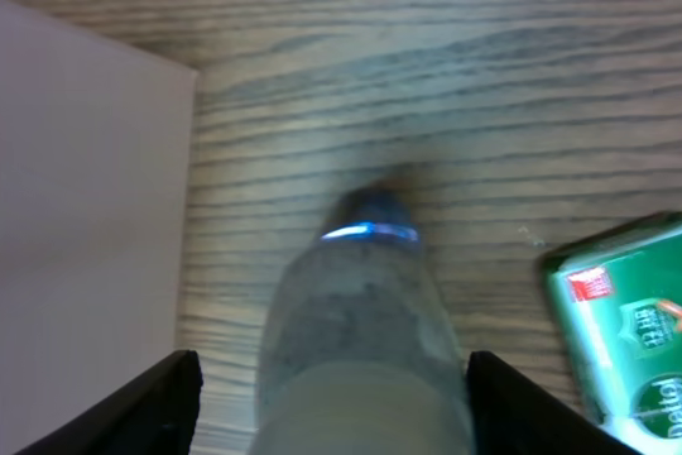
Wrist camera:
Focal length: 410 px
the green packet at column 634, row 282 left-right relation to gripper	right
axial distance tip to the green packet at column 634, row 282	2 in
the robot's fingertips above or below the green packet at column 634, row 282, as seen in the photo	below
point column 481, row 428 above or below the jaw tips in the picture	below
